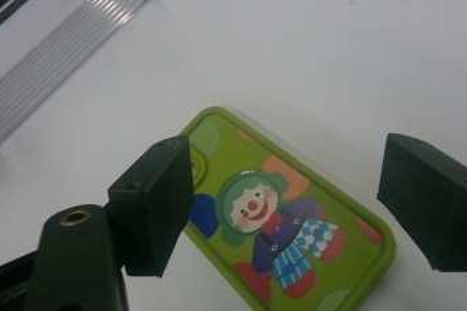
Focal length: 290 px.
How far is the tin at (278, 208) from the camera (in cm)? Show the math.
Physical span ≈ 7.5 cm
Edges: (228, 279), (308, 167)
Apparent span = sqrt((308 - 228)^2 + (279 - 167)^2) = 138 px
Depth = focal length * physical span / apparent span = 290 * 7.5 / 138 = 15.8 cm
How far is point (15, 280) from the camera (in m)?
0.062
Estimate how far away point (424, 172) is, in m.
0.081
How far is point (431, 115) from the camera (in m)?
0.169
